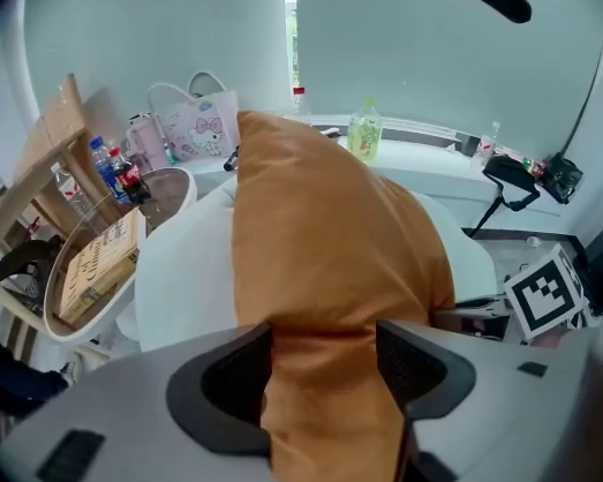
the bottle at (364,132) distance to camera:
44.4 centimetres
less depth (the point at (384,95) vs the point at (181,141)):
the point at (384,95)
nearest to cam (the point at (482,265)|the point at (190,149)):
the point at (482,265)
line length the point at (482,265) to the bottle at (364,132):
55.6 centimetres
the point at (384,95) to the point at (340,97) dist:
16.4 centimetres
